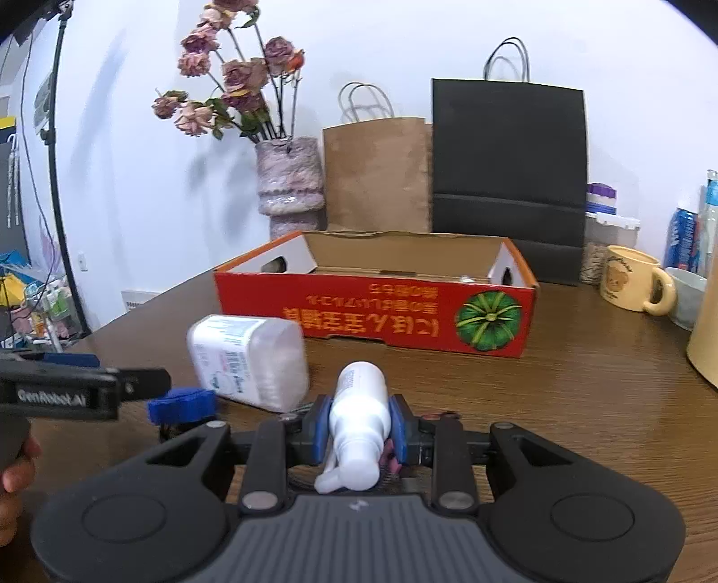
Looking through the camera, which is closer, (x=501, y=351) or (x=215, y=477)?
(x=215, y=477)

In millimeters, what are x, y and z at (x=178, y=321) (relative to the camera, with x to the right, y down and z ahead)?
(-248, -3, 409)

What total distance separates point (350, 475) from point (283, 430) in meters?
0.02

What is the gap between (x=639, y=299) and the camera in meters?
0.36

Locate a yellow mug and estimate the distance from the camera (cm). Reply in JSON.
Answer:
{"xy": [633, 278], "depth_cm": 35.7}

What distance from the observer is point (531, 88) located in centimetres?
37.1

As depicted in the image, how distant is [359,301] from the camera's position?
1.016ft

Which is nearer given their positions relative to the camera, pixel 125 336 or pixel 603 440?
pixel 603 440

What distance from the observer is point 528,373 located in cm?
27.0

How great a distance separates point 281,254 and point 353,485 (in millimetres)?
427

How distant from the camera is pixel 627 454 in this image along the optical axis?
0.17 m

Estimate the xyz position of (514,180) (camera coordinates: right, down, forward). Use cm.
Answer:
(24.1, -22.2, 44.6)

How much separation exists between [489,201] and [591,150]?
10.68 inches

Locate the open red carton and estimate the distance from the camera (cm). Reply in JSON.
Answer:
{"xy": [377, 314], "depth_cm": 31.1}

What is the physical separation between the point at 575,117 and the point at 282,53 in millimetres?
471

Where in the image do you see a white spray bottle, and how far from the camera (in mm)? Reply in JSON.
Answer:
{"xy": [360, 415], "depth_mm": 115}

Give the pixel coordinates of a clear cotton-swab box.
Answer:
[251, 361]

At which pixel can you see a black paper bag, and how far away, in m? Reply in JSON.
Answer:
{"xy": [507, 180], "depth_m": 0.451}

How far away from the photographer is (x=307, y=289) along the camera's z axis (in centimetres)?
32.0

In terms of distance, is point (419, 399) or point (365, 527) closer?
point (365, 527)

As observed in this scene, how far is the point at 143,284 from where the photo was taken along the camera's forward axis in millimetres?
1052

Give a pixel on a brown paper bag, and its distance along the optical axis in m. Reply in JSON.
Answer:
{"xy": [377, 173], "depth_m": 0.564}

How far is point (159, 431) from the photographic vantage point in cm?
21.9
